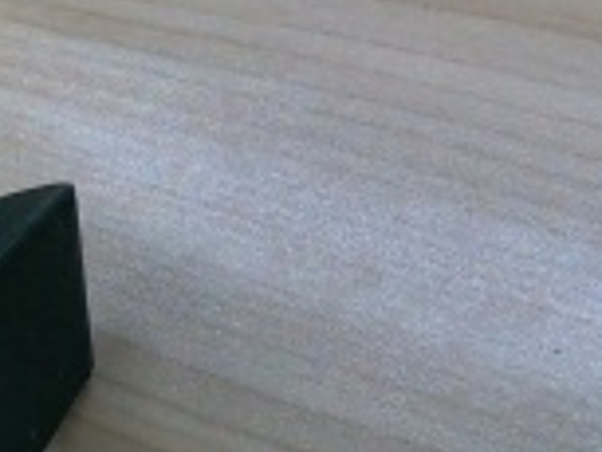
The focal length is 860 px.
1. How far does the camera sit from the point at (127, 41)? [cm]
Roughly 10.5 cm from the viewpoint.
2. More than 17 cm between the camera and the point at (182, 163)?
Nope.
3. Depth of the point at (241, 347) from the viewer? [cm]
About 8.8 cm from the camera.
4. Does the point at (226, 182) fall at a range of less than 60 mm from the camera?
Nope.
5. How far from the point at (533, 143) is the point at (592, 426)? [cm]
It's about 3.2 cm.
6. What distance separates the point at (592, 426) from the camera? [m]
The depth is 0.083 m.
